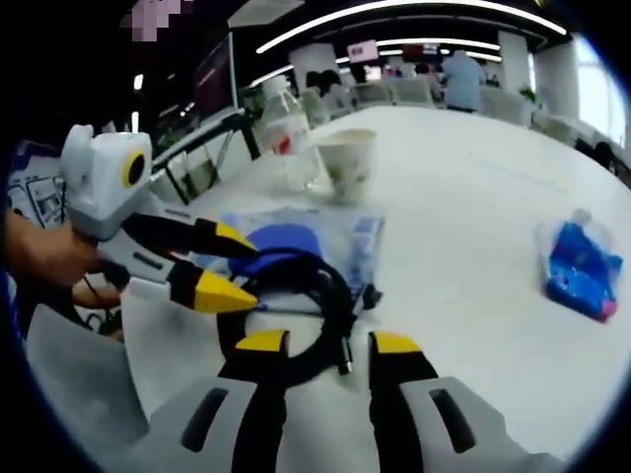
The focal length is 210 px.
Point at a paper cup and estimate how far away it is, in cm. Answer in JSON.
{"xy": [347, 152], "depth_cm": 20.4}
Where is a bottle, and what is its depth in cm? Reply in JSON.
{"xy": [286, 135], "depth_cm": 25.1}
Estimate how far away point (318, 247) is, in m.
0.198
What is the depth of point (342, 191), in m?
0.244
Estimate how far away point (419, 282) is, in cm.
15.6
